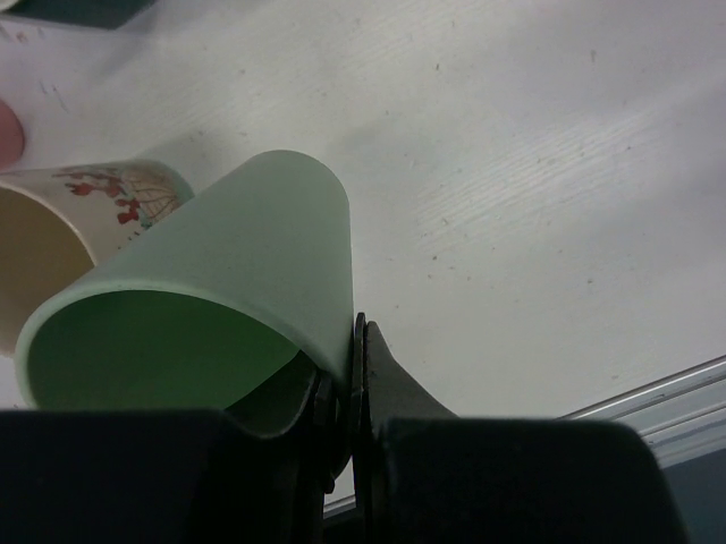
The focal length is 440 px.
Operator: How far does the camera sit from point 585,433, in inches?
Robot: 1.4 inches
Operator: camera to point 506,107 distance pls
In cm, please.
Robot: 30.2 centimetres
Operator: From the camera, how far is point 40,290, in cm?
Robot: 24.7 centimetres
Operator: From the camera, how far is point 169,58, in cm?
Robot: 29.6 centimetres
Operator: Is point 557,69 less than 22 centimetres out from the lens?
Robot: no
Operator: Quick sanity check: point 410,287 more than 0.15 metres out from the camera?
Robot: yes
